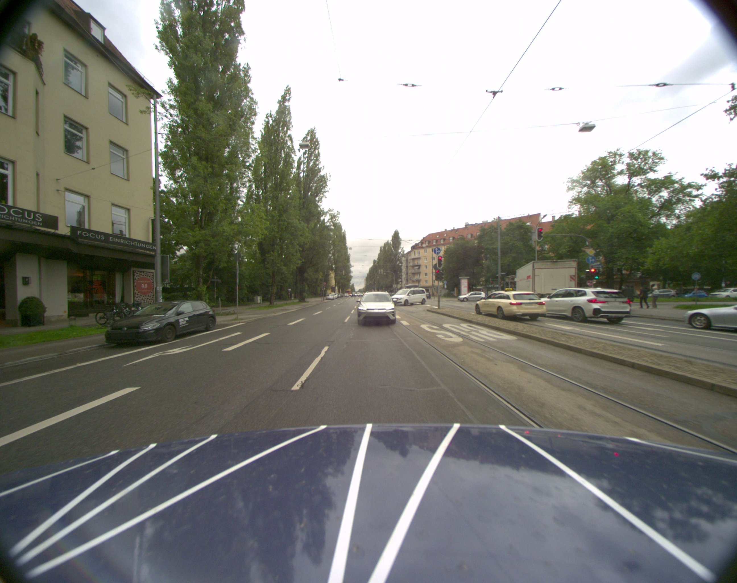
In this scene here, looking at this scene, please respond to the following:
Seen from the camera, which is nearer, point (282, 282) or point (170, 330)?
point (170, 330)

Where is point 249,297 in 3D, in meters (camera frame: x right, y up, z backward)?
(-17.47, -0.44, -37.57)

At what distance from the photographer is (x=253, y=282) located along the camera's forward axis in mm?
38853

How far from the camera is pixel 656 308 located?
19423 millimetres

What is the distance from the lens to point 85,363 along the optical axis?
7045 millimetres

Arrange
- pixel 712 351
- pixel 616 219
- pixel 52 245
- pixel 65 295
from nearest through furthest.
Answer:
pixel 712 351, pixel 52 245, pixel 65 295, pixel 616 219

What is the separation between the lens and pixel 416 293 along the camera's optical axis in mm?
29527

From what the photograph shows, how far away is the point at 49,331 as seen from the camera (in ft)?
39.0

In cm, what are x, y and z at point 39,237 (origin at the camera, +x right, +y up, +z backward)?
(-1560, 265, -1221)

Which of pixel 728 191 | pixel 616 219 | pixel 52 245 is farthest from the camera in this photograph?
pixel 616 219

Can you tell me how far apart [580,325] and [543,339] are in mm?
6012

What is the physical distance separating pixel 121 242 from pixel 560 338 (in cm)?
2494

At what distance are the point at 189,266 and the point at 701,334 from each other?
3849 cm

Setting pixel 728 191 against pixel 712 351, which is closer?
pixel 712 351

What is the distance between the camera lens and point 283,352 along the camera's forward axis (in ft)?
24.3

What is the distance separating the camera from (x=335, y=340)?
29.6ft

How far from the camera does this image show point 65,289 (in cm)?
1522

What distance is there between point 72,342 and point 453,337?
552 inches

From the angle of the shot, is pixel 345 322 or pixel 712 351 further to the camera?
pixel 345 322

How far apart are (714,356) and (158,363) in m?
13.6

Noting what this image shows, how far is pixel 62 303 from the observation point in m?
15.1

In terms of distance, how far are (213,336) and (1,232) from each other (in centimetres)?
1017

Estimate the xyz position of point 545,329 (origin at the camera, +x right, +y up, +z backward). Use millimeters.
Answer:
(7158, -1413, -10537)
